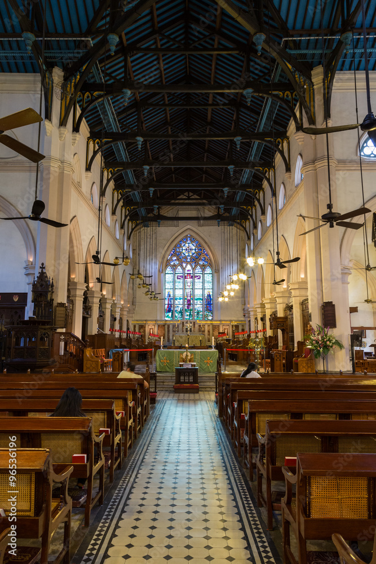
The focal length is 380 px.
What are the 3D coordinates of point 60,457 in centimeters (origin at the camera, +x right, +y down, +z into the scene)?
(-114, 156, 340)

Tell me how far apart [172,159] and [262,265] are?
8.02m

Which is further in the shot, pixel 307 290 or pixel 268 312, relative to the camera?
pixel 268 312

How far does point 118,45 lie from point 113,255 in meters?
10.6

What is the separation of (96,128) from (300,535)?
14.9m

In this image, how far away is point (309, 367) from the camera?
414 inches

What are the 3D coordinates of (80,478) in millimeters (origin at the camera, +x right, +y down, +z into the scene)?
(-1137, 2086, 4051)

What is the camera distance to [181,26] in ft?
41.5

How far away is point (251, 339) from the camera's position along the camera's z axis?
54.4 feet

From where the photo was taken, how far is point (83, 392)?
5.12 metres

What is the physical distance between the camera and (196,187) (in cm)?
1986

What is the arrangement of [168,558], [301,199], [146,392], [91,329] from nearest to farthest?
[168,558]
[146,392]
[301,199]
[91,329]

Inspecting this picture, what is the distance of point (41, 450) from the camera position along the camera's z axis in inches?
92.3

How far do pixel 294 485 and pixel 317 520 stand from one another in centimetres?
178

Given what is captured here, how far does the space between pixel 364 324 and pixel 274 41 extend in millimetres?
13466

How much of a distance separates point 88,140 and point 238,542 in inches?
577

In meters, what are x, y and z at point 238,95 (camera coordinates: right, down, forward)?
(1.87, -6.93, 14.19)

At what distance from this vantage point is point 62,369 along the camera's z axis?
33.2 feet

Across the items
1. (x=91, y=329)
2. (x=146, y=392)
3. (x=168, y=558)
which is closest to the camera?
(x=168, y=558)

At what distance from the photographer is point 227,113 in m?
16.4

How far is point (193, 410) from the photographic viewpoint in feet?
29.4

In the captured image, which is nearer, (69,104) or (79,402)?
(79,402)
